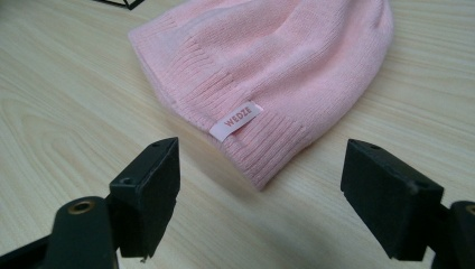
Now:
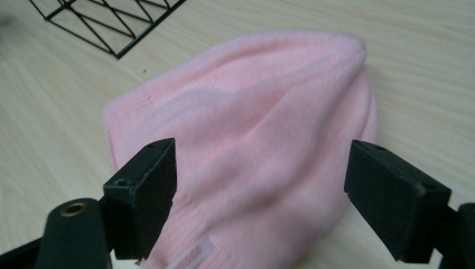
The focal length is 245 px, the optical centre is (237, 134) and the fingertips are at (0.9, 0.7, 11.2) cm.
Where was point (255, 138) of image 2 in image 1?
[286, 30]
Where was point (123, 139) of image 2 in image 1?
[153, 50]
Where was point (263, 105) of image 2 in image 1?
[289, 4]
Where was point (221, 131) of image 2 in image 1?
[251, 28]
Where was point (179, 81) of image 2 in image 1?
[202, 6]
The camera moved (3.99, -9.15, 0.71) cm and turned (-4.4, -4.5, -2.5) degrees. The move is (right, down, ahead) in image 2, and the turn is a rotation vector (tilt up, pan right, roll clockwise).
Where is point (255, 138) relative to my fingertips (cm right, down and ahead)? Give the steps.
Same point in image 1: (286, 30)
Lens distortion: small
Without the rotation = (286, 30) rotated by (4.4, 4.5, 2.5) degrees = (314, 7)
Parallax in y = 7 - 138 = -131 px
Pixels from centre = 7 - 134 = -127 px
Depth = (focal length × move down - pixels from centre × move ahead) / parallax = (245 × (-9.15) - (-127) × 0.71) / (-131) = (-2241.75 - (-90.17)) / (-131) = -2151.58 / (-131) = 16.4 cm
Right of the camera = (x - centre x) × depth / focal length = (255 - 237) × 16.4 / 245 = 1.2 cm
Down from the camera = (y - centre y) × depth / focal length = (138 - 134) × 16.4 / 245 = 0.3 cm
From the fingertips = (right, down, depth) - fingertips = (1.2, 0.3, 16.4) - (0.9, 0.7, 11.2) = (0.3, -0.4, 5.2) cm
Between the fingers? no
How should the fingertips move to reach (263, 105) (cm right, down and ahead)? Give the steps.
Same point in image 1: (289, 4)
Lens distortion: small
Without the rotation = (289, 4) rotated by (4.4, 4.5, 2.5) degrees = (319, -21)
Parallax in y = -21 - 105 = -126 px
Pixels from centre = -21 - 134 = -155 px
Depth = (focal length × move down - pixels from centre × move ahead) / parallax = (245 × (-9.15) - (-155) × 0.71) / (-126) = (-2241.75 - (-110.05)) / (-126) = -2131.7 / (-126) = 16.9 cm
Right of the camera = (x - centre x) × depth / focal length = (263 - 237) × 16.9 / 245 = 1.8 cm
Down from the camera = (y - centre y) × depth / focal length = (105 - 134) × 16.9 / 245 = -2.0 cm
From the fingertips = (right, down, depth) - fingertips = (1.8, -2.0, 16.9) - (0.9, 0.7, 11.2) = (0.9, -2.7, 5.7) cm
Between the fingers? no
